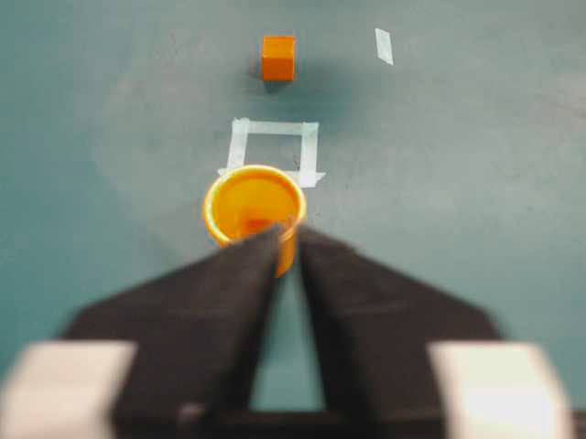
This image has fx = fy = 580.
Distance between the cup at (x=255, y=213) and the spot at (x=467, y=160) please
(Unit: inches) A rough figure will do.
~6 inches

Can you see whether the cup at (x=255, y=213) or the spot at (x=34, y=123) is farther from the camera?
the spot at (x=34, y=123)

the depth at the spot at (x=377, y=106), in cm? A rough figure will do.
~45 centimetres

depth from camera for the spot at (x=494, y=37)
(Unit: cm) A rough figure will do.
~48 centimetres

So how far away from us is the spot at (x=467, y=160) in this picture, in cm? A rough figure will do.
~41 centimetres

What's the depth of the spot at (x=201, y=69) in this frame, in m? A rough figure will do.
~0.47 metres

